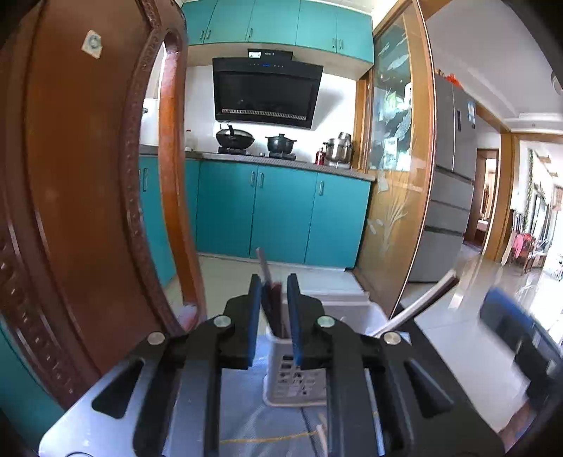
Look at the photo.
the surface at (104,168) or the surface at (454,184) in front ... The surface at (104,168).
the surface at (309,273) or the surface at (403,168) in front ... The surface at (403,168).
camera-to-surface at (195,214) distance ... 1.54m.
estimated depth of the surface at (372,230) ... 1.45m.
viewer distance to the surface at (315,235) ... 1.60m.
